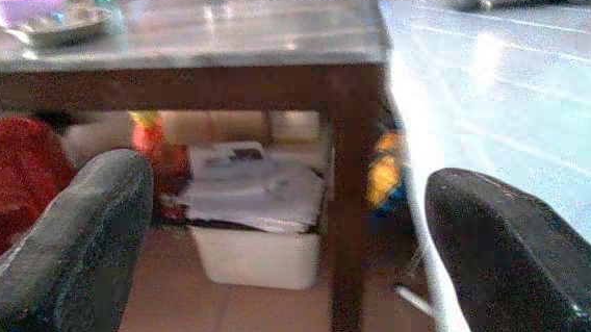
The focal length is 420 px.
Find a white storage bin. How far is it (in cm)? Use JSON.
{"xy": [255, 235], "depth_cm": 97.3}
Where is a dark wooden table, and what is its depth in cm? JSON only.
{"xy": [178, 57], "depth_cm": 53.6}
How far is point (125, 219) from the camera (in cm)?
8.2
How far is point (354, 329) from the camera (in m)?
0.803
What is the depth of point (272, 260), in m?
1.019
